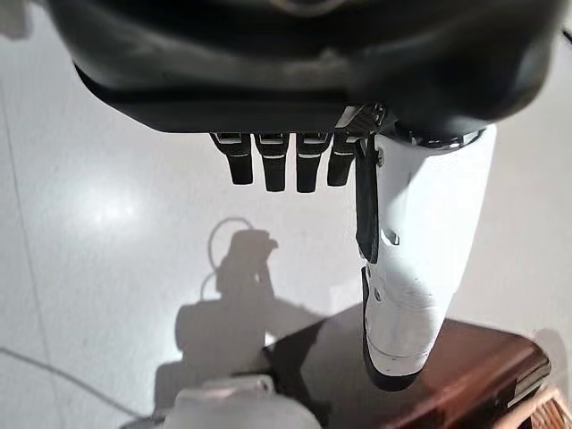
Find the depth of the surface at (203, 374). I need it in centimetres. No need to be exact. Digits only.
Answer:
56
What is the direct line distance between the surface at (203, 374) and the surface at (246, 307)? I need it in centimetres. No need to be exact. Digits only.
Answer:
14
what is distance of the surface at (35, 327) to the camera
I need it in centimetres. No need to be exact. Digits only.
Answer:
53
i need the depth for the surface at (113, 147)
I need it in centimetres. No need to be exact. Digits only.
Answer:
64
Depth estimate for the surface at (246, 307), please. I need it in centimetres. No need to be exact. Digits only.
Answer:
62
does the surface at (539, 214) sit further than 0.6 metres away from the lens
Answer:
Yes.
